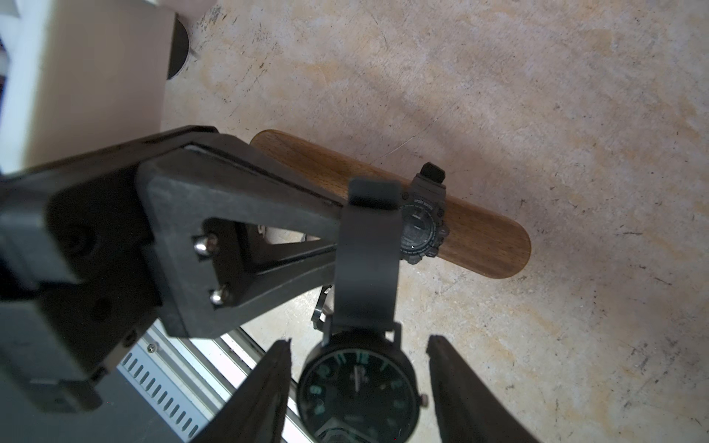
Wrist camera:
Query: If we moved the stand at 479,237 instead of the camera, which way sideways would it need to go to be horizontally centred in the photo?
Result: left
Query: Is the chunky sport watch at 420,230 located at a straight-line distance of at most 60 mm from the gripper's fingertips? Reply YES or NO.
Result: NO
